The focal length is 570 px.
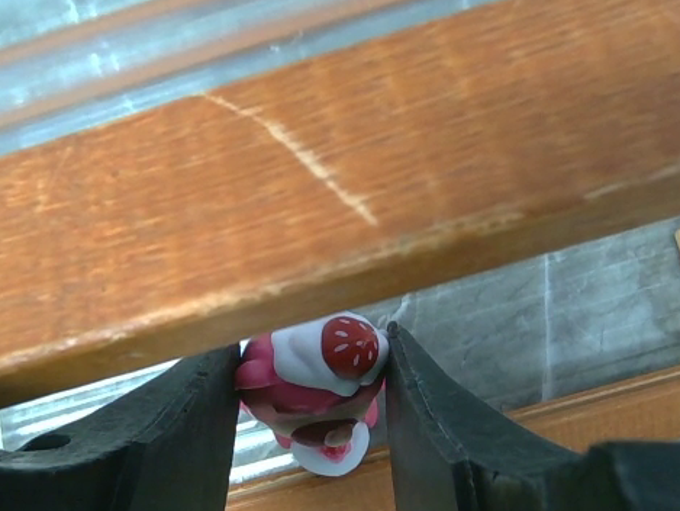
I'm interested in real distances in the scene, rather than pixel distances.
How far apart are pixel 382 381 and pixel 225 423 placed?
0.104 feet

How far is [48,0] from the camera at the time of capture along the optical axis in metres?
0.239

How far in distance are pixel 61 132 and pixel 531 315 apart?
7.50 inches

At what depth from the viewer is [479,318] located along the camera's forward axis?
192 mm

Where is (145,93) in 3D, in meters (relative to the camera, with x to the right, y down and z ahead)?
(-0.077, -0.064, 0.224)

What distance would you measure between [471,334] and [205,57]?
0.480 feet

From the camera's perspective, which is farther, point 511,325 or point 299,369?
point 511,325

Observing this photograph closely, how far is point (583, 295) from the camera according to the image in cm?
19.0

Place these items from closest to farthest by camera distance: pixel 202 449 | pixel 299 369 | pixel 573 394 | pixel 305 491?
1. pixel 202 449
2. pixel 299 369
3. pixel 305 491
4. pixel 573 394

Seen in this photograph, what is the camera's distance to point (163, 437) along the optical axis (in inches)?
3.08

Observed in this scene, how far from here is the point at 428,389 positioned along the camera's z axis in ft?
0.319

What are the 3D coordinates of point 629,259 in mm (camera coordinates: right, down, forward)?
(97, 1, 191)

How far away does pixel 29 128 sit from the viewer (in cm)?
22.7

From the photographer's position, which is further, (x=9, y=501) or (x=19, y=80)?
(x=19, y=80)

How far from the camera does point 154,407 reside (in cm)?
9.0

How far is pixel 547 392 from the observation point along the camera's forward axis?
18.5cm

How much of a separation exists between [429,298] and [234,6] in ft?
0.455

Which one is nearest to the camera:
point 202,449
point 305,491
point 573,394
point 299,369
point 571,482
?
point 571,482

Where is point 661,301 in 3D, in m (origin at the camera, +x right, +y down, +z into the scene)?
(0.106, 0.015, 0.187)

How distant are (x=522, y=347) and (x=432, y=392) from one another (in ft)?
0.339

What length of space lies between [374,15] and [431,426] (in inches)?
7.10

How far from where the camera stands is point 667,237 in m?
0.192

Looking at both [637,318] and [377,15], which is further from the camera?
[377,15]
